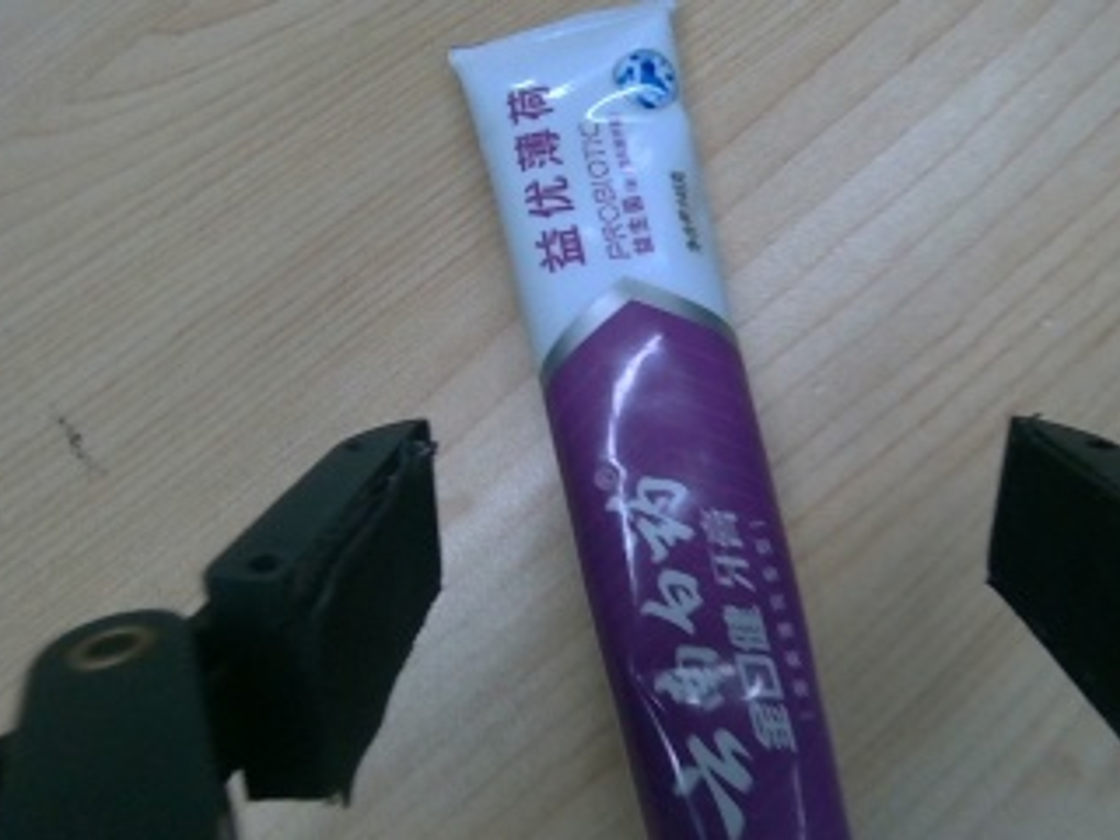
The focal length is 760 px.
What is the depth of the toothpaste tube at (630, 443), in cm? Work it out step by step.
Physical size ≈ 3.3 cm
Endpoints: (561, 459), (752, 417)
Size in pixels = sqrt((752 - 561)^2 + (459 - 417)^2) = 196 px
Distance = focal length * physical size / size in pixels = 760 * 3.3 / 196 = 12.8 cm
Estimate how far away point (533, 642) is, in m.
0.138
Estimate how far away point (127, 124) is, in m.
0.160
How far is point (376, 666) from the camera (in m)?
0.077
